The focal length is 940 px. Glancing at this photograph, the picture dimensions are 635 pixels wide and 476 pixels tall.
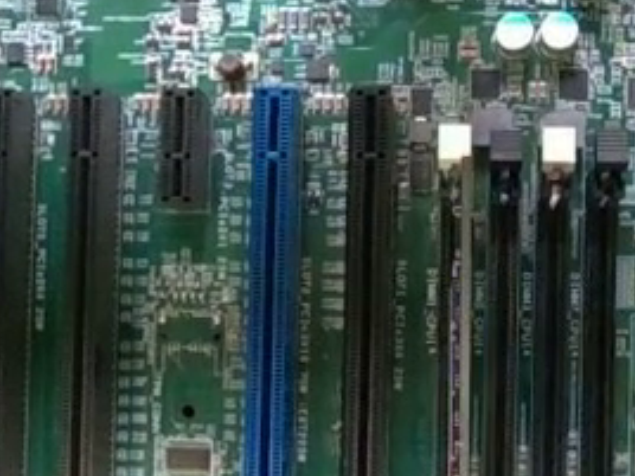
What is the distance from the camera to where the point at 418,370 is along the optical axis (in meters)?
0.20

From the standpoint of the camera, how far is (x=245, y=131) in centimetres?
21.0

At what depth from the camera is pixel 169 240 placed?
0.21 metres

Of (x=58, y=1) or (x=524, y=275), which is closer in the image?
(x=524, y=275)

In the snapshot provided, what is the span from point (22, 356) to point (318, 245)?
7.1 cm

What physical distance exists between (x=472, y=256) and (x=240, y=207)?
5.2 cm

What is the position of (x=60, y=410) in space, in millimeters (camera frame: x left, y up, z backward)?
(57, -39, -210)

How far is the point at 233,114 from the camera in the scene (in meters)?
0.21

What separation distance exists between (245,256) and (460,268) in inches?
1.87

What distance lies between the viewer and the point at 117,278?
211 mm

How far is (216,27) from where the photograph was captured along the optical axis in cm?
21.3

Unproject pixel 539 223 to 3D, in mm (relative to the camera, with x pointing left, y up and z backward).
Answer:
(-47, 3, -194)

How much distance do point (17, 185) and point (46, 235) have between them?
0.49 inches

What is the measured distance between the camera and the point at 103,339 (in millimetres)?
209

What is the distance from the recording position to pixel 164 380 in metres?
0.21

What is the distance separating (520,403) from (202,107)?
94 mm

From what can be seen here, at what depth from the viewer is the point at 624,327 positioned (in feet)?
0.63

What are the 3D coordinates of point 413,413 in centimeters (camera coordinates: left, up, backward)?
(-2.1, -3.8, -19.9)

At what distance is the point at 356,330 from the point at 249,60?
0.212 feet
